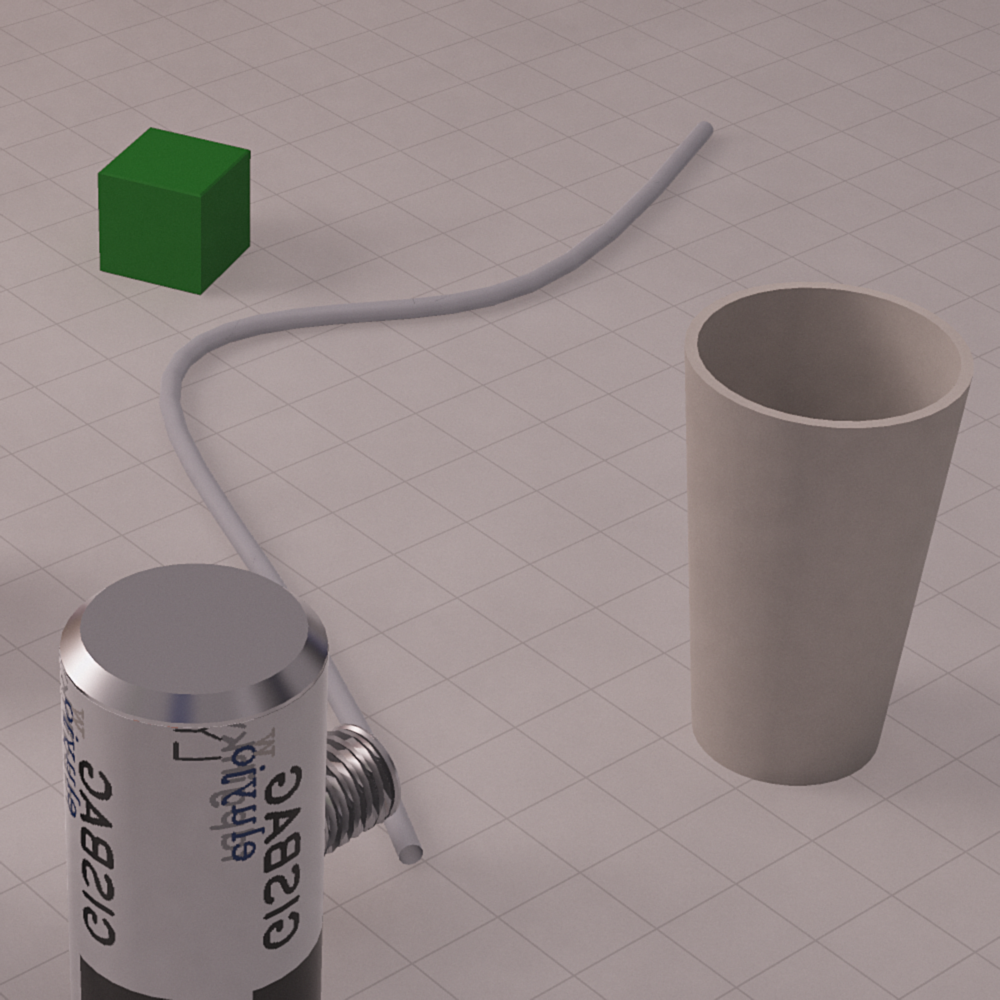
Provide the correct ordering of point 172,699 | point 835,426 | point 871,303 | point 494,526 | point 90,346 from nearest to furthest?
point 172,699 < point 835,426 < point 871,303 < point 494,526 < point 90,346

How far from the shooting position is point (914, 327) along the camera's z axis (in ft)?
2.670

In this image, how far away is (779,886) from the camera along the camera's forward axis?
0.800 m

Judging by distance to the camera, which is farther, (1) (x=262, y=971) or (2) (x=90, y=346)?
(2) (x=90, y=346)

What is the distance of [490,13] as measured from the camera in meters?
1.220

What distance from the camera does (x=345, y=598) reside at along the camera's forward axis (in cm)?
89.5

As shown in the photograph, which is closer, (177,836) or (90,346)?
(177,836)

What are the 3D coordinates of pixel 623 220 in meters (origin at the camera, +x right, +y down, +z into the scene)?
(0.040, -0.092, 1.076)

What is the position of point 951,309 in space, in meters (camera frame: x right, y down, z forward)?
(0.144, -0.061, 1.047)

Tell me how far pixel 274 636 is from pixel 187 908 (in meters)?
0.058

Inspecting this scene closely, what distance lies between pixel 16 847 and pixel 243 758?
18.0 centimetres

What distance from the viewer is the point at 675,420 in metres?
0.982

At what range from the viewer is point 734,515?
0.791 metres

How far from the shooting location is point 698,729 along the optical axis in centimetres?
84.5

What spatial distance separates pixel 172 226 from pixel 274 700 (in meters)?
0.411

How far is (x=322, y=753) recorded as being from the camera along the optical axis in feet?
2.162

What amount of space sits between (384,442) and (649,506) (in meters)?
0.082
